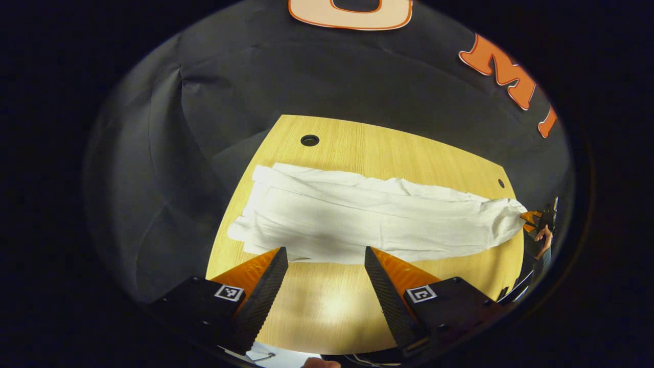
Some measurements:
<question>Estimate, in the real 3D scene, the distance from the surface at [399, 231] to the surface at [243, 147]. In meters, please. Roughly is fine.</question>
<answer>Best guess: 0.53 m.</answer>
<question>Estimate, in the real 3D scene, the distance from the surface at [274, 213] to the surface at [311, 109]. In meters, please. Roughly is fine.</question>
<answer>Best guess: 0.40 m.</answer>
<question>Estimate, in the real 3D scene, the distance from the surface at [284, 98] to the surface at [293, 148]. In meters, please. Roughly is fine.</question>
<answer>Best guess: 0.19 m.</answer>
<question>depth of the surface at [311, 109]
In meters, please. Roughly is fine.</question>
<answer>About 0.49 m from the camera.</answer>
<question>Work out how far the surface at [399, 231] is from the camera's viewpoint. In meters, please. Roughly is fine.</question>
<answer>Roughly 0.30 m from the viewpoint.</answer>
